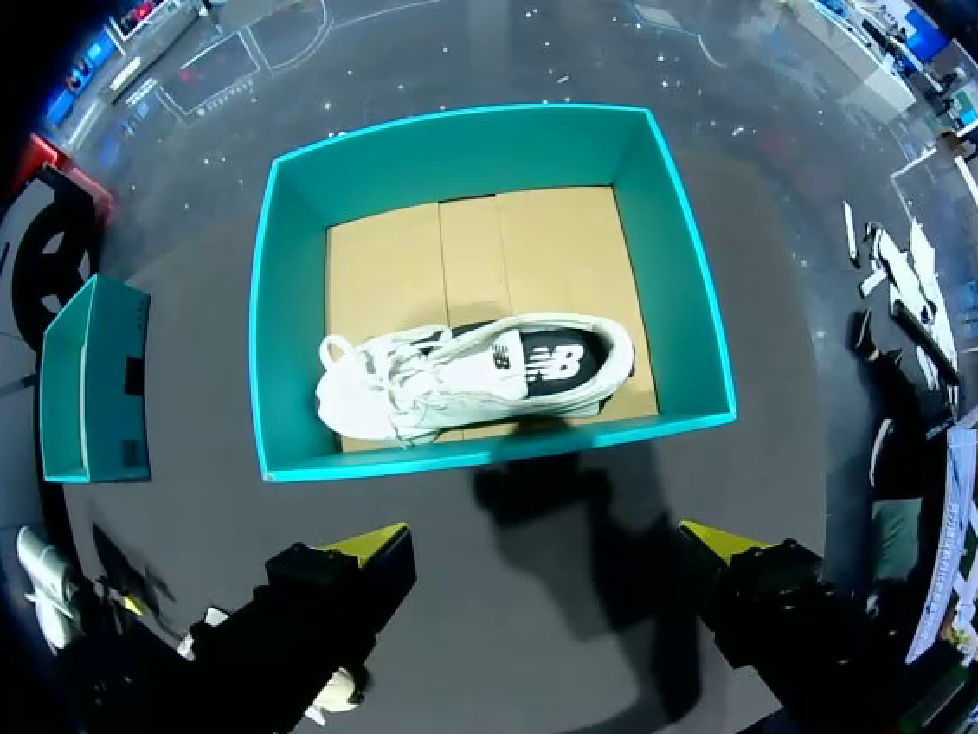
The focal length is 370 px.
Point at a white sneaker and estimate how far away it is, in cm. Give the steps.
Pixel: (411, 385)
Edge pixels: (470, 327), (480, 422)
Apparent span = √((480 − 470)² + (422 − 327)²) = 96 px
Physical span ≈ 7.3 cm
Distance = focal length × physical span ÷ apparent span = 370 × 7.3 ÷ 96 = 28.1 cm
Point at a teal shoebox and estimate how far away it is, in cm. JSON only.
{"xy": [461, 154], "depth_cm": 30.3}
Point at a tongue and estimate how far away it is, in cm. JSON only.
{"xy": [492, 371], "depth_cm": 27.1}
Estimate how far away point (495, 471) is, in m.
0.37
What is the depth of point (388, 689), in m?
0.34
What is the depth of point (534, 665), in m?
0.36
